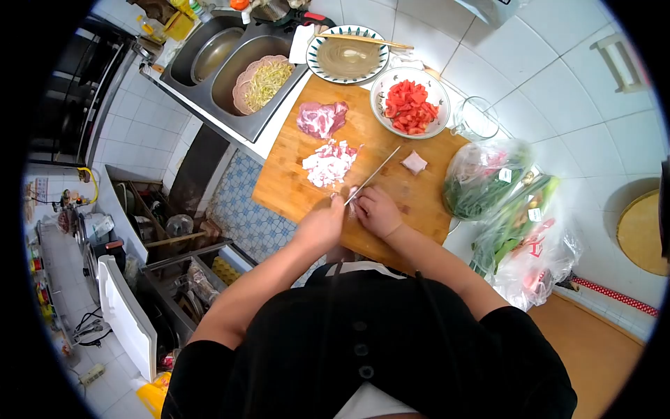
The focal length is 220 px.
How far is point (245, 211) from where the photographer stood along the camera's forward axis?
4.333 ft

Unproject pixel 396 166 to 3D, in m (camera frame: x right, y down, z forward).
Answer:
(0.106, -0.099, 0.480)

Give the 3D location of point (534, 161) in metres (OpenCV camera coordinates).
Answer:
(0.531, -0.140, 0.440)

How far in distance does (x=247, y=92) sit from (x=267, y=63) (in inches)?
5.05

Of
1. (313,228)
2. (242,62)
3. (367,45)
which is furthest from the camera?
(242,62)

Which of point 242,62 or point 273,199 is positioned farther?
point 242,62

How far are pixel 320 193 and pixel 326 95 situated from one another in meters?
0.241

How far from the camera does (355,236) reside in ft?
1.640

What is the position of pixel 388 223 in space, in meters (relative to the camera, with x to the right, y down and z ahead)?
(0.076, 0.027, 0.426)

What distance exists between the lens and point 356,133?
47.6 cm

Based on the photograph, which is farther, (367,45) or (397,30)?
(367,45)

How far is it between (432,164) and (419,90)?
18.1 cm

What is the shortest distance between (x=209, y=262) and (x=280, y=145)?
4.386 feet

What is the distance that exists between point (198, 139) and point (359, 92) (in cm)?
133.5

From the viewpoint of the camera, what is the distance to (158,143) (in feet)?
3.487

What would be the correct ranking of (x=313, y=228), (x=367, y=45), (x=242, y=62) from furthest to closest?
(x=242, y=62), (x=367, y=45), (x=313, y=228)

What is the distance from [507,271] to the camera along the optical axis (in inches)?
16.04

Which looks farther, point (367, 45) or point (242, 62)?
point (242, 62)

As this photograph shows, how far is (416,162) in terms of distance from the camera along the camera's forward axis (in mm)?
457

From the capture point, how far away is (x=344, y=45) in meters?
0.443

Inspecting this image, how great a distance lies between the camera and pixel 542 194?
15.94 inches

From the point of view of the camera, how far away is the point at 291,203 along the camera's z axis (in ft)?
1.608

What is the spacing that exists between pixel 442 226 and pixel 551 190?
35.7 centimetres
